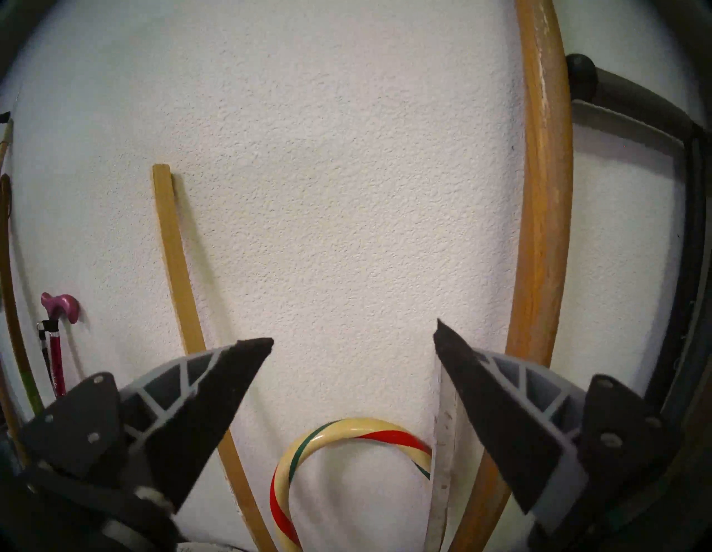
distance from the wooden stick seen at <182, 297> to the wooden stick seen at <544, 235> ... 32.0 cm
